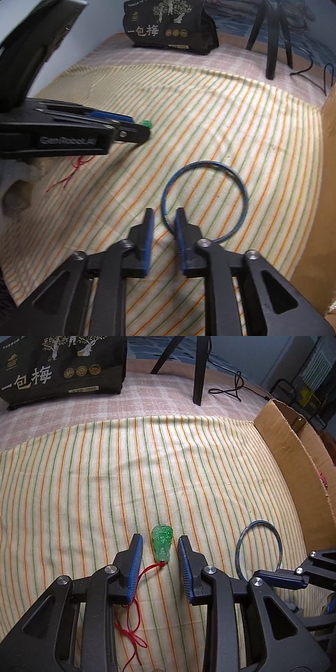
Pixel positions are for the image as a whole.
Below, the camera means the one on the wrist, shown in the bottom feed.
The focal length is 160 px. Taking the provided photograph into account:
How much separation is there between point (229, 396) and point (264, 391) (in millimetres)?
349

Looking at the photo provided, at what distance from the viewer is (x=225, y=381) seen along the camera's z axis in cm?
31.3

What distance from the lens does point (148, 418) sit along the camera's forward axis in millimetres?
168

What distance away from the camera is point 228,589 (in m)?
0.065

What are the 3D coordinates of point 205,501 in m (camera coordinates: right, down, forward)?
(0.035, -0.003, 0.145)

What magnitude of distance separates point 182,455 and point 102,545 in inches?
4.49

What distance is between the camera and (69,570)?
0.314ft

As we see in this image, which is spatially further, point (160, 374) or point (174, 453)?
point (160, 374)

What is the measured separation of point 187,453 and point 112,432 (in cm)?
8.5

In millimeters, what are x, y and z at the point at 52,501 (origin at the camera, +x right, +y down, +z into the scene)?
(-99, -2, 111)

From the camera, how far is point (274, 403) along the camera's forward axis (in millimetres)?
175

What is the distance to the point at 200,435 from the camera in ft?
0.588

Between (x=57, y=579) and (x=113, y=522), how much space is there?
0.065 m

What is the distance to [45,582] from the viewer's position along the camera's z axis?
8.6 cm

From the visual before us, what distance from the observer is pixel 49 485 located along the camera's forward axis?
0.375ft

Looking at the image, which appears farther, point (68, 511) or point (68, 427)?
point (68, 427)

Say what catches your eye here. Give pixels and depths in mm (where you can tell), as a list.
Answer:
- red cord (126, 632)
- striped cloth (81, 491): 121 mm
- green carved pendant (161, 546): 120 mm

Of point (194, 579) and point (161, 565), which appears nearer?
point (194, 579)
